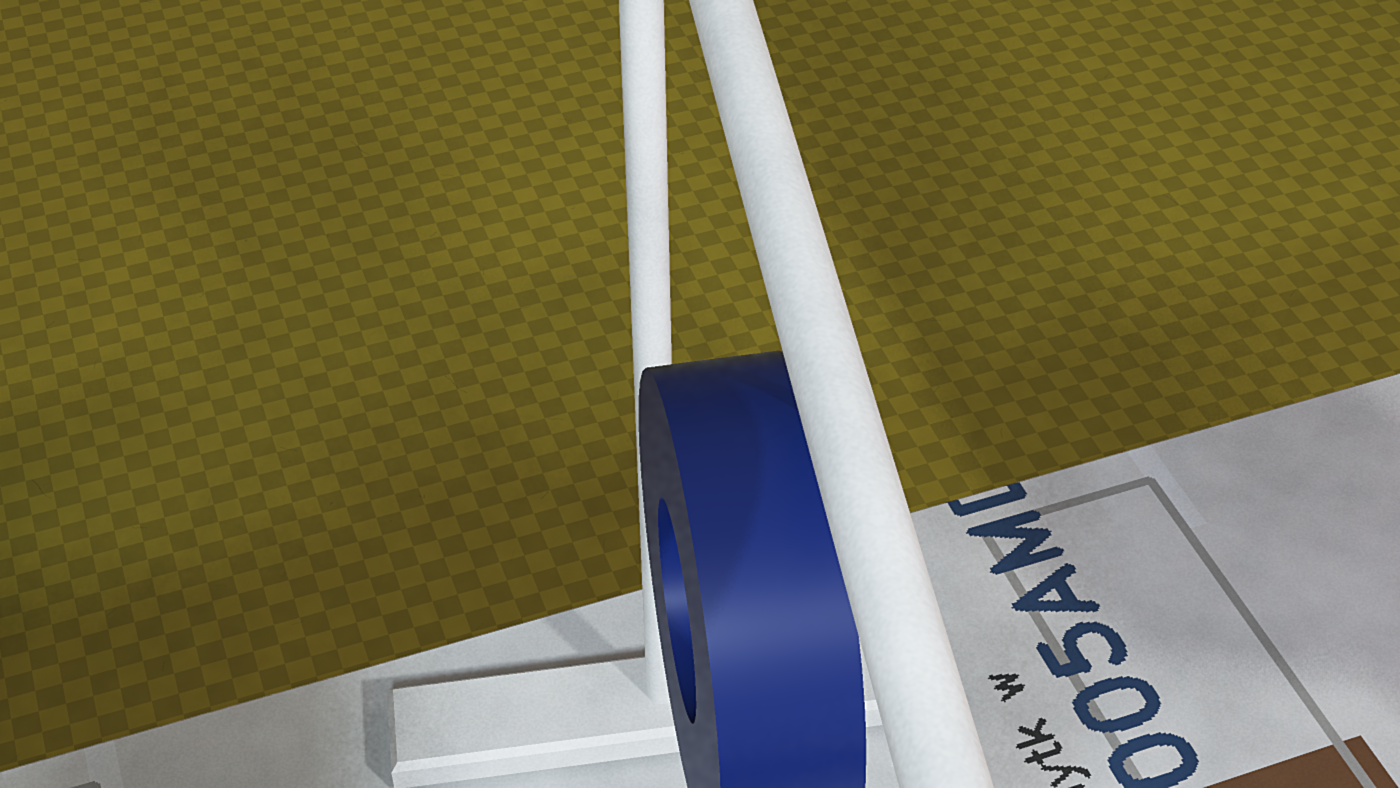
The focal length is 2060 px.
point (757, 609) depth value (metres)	0.255
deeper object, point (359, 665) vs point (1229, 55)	point (1229, 55)
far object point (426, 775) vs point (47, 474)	point (47, 474)
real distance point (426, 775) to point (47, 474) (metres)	1.196
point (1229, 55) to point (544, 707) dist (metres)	1.667
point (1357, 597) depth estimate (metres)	0.641
